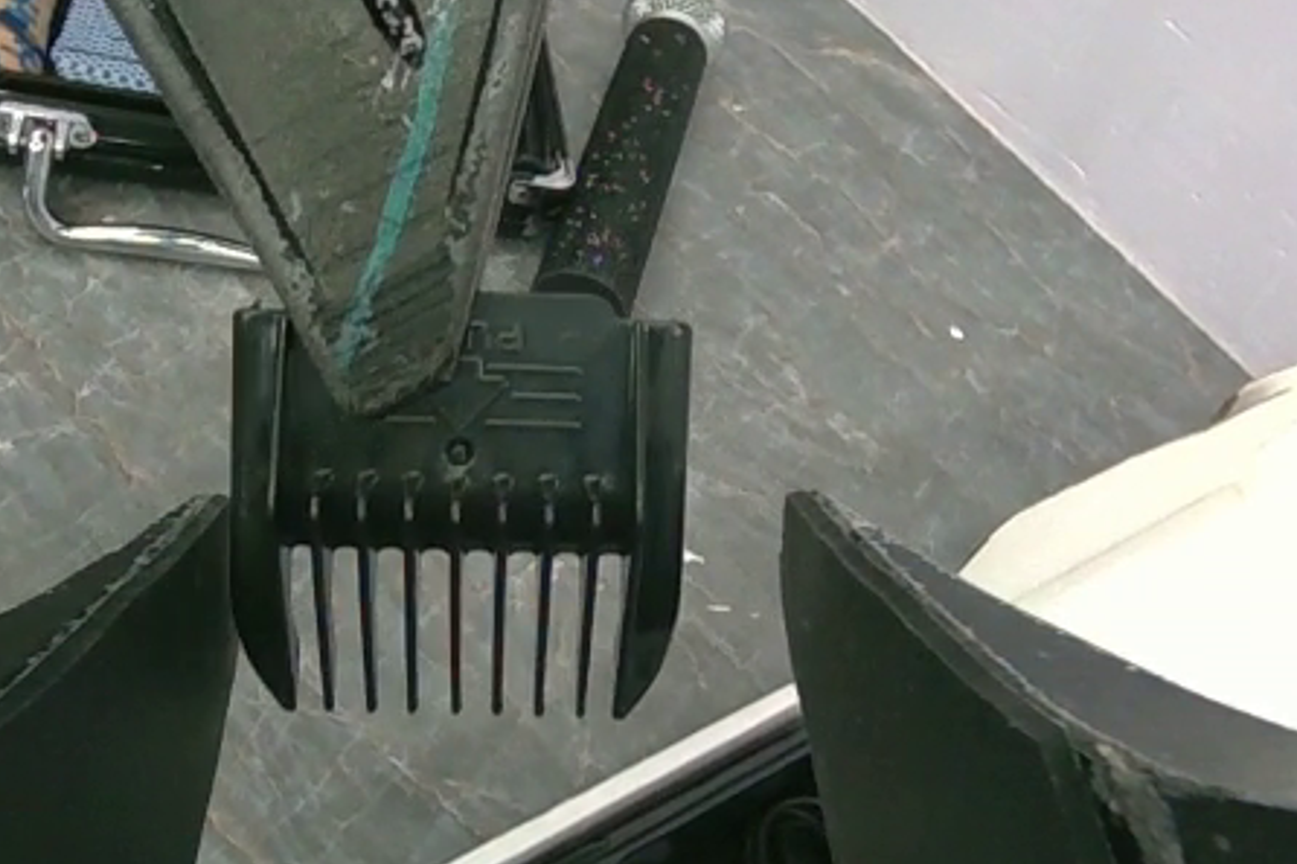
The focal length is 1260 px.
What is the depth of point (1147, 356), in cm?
59.5
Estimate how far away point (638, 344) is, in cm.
13.3
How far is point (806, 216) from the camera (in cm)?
58.5
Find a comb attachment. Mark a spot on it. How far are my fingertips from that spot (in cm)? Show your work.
Where the fingertips would meet: pixel (513, 519), depth ≈ 14.9 cm
Comb attachment: pixel (516, 472), depth ≈ 13.2 cm
Ahead = object depth − fingertip depth = 13.2 − 14.9 = -1.7 cm
Right of the fingertips ≈ 0.0 cm
Down from the fingertips ≈ -0.7 cm
Total distance = √(ahead² + right² + down²) = √((-1.7)² + 0.0² + (-0.7)²) = 1.8 cm
